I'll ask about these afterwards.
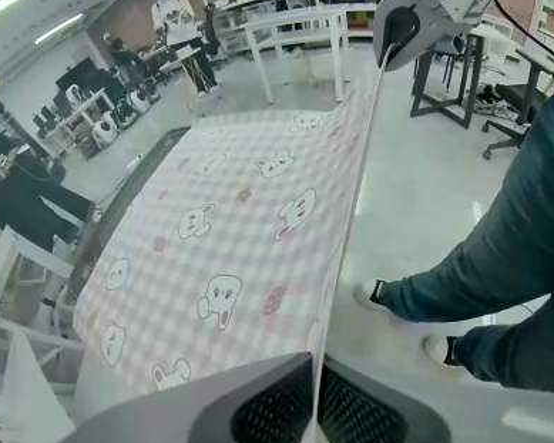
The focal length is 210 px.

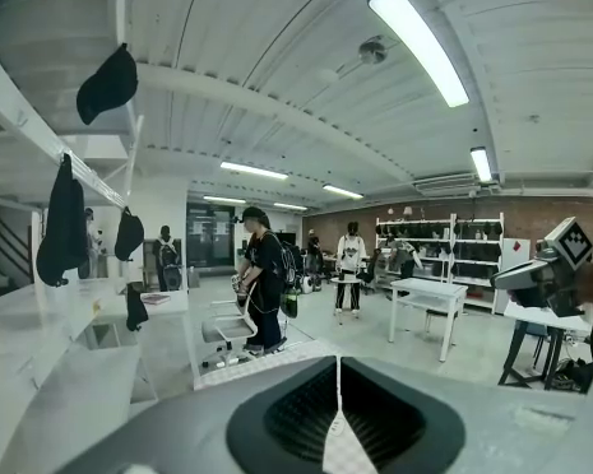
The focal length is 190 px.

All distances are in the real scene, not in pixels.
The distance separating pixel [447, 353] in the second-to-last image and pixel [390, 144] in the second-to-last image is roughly 137 centimetres.
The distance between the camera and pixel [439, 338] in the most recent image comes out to 185 centimetres.
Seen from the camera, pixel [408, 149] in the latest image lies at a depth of 263 centimetres.
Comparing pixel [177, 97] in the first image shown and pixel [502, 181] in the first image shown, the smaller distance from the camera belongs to pixel [502, 181] in the first image shown.
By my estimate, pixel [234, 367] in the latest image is 80 centimetres from the camera.
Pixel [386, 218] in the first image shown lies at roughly 110 centimetres from the camera.
